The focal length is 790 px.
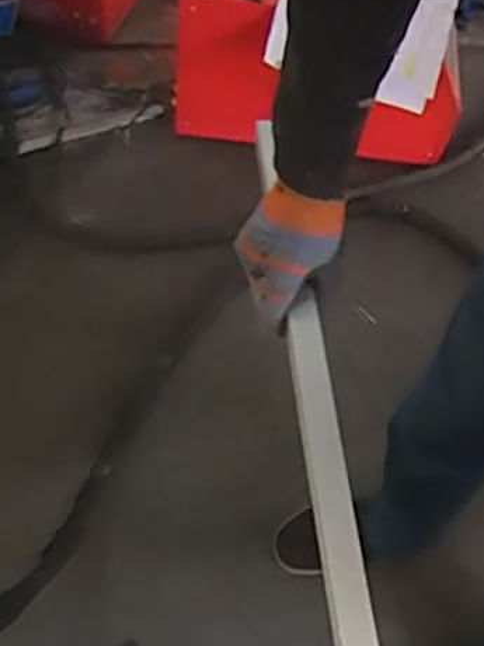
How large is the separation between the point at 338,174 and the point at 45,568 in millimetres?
688

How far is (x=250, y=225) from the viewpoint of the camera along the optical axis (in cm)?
68.2

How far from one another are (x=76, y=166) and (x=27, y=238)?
190 millimetres

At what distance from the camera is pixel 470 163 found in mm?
1675

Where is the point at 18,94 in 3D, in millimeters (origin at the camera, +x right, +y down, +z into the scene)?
(-475, -484, 1667)

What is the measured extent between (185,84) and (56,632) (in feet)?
3.191

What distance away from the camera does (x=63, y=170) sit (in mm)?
1605

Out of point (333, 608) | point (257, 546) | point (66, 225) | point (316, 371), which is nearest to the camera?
point (333, 608)

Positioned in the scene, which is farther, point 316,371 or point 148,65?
point 148,65

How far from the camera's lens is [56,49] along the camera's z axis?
5.553 feet

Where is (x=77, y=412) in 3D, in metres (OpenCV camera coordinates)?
(-0.324, 0.176, 1.545)

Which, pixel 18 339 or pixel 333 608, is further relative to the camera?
pixel 18 339

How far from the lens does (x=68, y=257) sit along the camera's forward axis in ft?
5.195

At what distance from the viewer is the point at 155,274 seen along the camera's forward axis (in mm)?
1666

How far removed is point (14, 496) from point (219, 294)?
1.732 ft

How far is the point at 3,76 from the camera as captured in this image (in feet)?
5.483

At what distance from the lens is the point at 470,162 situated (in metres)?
1.677

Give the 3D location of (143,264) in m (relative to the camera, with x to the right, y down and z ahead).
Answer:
(-0.208, -0.123, 1.665)

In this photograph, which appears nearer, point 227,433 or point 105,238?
point 227,433

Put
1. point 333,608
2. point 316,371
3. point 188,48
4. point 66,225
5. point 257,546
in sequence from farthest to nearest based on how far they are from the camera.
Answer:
point 66,225 → point 188,48 → point 257,546 → point 316,371 → point 333,608

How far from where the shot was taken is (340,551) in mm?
581

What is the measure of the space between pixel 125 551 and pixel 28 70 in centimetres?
104.5

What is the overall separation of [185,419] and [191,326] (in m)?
0.175
